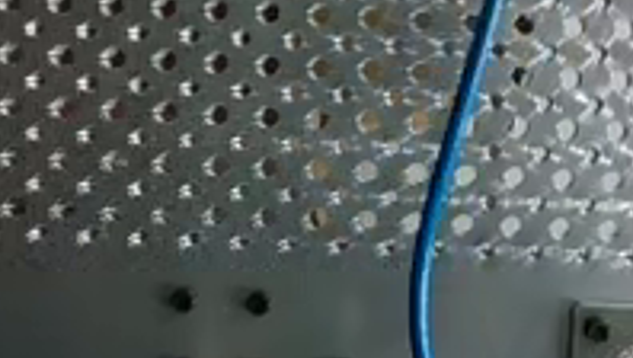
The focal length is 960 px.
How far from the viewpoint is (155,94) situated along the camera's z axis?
401mm

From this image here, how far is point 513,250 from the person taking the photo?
1.274ft

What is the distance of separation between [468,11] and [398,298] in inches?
4.70

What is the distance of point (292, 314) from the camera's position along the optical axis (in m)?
0.400

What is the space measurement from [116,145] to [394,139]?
11.1 centimetres

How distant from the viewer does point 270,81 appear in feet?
1.300

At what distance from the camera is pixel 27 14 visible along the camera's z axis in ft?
1.325

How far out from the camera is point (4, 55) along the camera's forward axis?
0.408 m

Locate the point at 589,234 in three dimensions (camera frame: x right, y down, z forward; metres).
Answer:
(0.112, 0.022, 0.385)

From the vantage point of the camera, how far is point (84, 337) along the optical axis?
40.9cm

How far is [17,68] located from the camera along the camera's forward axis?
0.406 m

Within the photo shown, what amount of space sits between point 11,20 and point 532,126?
0.208m

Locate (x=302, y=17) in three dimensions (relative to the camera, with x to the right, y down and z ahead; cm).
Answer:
(-0.5, -6.3, 39.3)

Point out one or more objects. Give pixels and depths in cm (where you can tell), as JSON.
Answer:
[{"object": "blue cable", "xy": [442, 183]}, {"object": "perforated table", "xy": [62, 103], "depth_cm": 40.7}]

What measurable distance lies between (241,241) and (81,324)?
74 millimetres
